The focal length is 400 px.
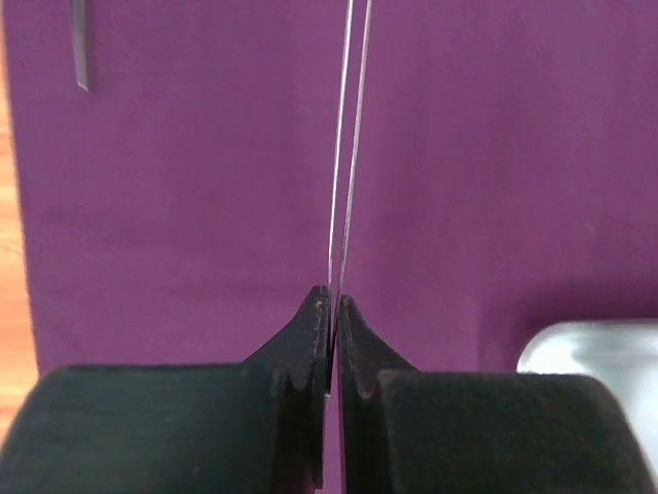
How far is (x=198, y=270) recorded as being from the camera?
0.914ft

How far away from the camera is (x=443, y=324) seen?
268mm

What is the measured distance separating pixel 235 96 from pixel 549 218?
219 millimetres

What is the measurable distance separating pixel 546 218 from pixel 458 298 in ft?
0.249

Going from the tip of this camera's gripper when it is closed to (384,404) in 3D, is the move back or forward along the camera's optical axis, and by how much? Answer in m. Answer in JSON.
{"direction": "back", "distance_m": 0.114}

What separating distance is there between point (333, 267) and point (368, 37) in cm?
14.9

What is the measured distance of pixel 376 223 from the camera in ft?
0.870

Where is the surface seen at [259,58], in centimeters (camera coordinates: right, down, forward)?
(-5.0, -12.6, 26.1)

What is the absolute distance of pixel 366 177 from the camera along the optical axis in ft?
0.863

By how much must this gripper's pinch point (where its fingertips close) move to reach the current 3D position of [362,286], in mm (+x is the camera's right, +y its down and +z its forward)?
(19, 6, 121)

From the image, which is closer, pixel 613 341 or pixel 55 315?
pixel 613 341

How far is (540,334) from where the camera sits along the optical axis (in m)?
0.222

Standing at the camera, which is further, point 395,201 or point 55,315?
point 55,315

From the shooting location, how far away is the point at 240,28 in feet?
0.855

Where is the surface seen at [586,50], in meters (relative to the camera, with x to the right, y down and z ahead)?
(0.154, -0.123, 0.243)

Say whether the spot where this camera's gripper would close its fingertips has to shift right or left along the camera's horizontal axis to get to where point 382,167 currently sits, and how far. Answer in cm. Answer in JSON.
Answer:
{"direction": "right", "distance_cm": 3.2}

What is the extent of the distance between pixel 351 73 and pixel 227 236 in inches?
5.30

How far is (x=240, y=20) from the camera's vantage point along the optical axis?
0.853 ft

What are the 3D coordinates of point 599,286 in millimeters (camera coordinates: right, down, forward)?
(171, 23, 256)

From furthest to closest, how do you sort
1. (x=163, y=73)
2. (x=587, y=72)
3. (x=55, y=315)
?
1. (x=55, y=315)
2. (x=163, y=73)
3. (x=587, y=72)

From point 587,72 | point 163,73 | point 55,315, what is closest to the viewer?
point 587,72

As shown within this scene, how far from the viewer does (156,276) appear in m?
0.282

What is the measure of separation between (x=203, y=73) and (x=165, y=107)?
35 millimetres

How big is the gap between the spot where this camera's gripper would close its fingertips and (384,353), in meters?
0.061

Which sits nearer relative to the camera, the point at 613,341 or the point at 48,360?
the point at 613,341

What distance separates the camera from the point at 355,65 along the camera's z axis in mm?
257

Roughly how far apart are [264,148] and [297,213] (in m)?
0.048
